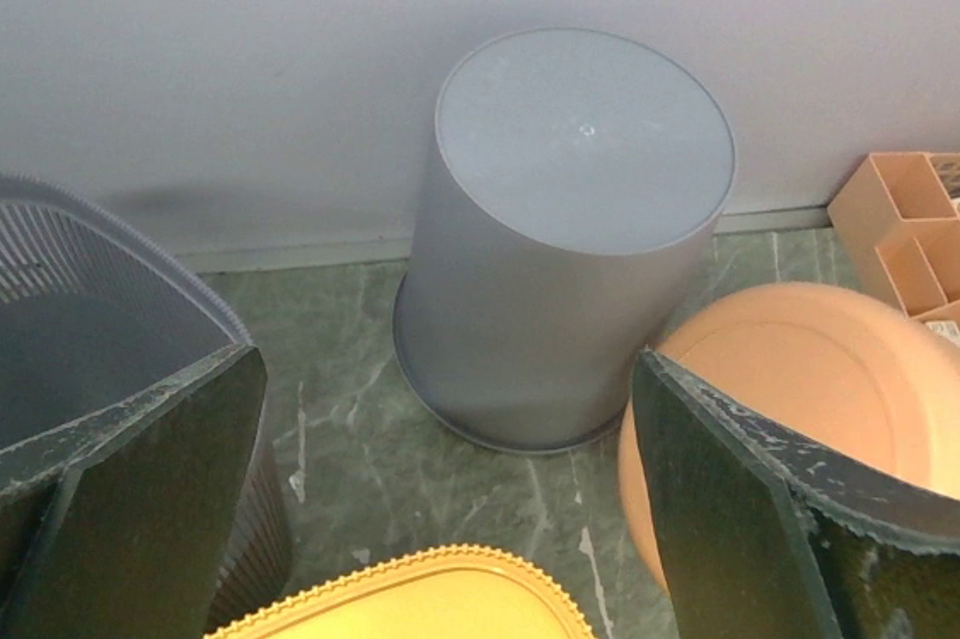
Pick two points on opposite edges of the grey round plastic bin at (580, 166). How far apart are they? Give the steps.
Actual span ≈ 34.0 cm
Edges: (520, 451), (607, 34)
Span in pixels = √((607 - 520)² + (451 - 34)²) = 426 px
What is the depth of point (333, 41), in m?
0.527
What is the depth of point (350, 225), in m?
0.708
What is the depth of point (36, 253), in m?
0.418
